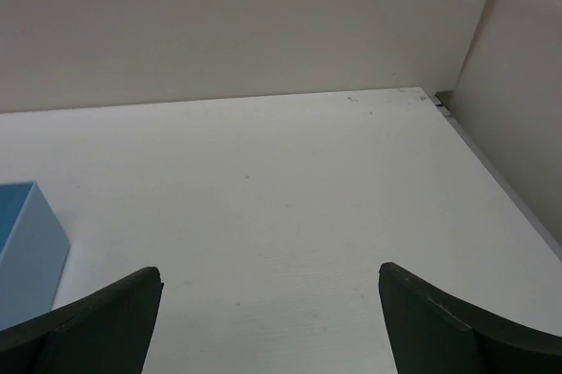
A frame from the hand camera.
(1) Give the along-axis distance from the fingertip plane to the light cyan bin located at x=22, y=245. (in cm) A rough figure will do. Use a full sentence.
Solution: To be level with the light cyan bin located at x=22, y=245, the gripper must still advance 7 centimetres.
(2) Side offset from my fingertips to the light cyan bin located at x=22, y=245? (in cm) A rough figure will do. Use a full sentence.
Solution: The sideways correction needed to align the end effector with the light cyan bin located at x=22, y=245 is 17 centimetres to the left.
